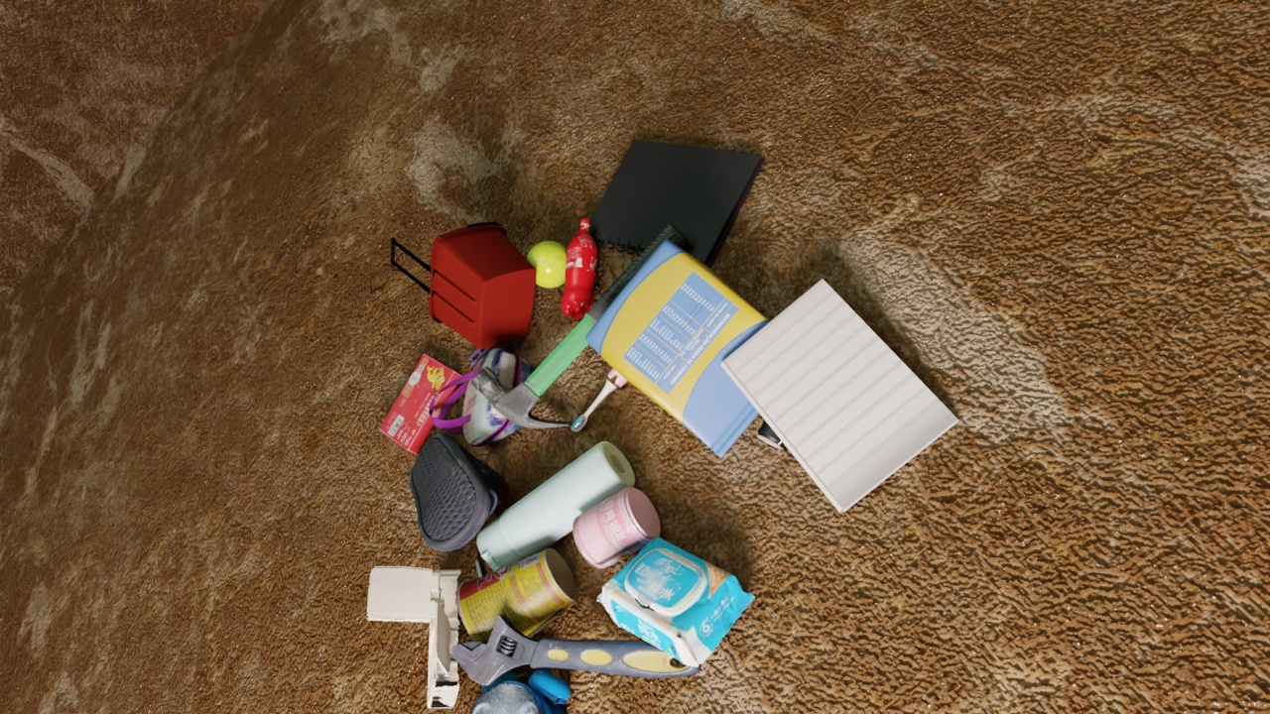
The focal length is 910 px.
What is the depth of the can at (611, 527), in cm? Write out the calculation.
Edges: (578, 549), (654, 506)
Actual size ≈ 9.7 cm
Size in the image = sqrt((654 - 578)^2 + (549 - 506)^2) = 87 px
Distance from the camera = focal length * actual size / size in the image = 910 * 9.7 / 87 = 101.5 cm
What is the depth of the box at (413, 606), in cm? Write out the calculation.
Edges: (430, 569), (428, 708)
Actual size ≈ 15.9 cm
Size in the image = sqrt((430 - 428)^2 + (708 - 569)^2) = 139 px
Distance from the camera = focal length * actual size / size in the image = 910 * 15.9 / 139 = 104.1 cm
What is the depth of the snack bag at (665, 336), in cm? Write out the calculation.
Edges: (615, 298), (757, 414)
Actual size ≈ 20.8 cm
Size in the image = sqrt((757 - 615)^2 + (414 - 298)^2) = 183 px
Distance from the camera = focal length * actual size / size in the image = 910 * 20.8 / 183 = 103.4 cm
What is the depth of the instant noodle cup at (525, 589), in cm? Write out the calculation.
Edges: (463, 623), (574, 578)
Actual size ≈ 13.7 cm
Size in the image = sqrt((574 - 463)^2 + (623 - 578)^2) = 120 px
Distance from the camera = focal length * actual size / size in the image = 910 * 13.7 / 120 = 103.9 cm
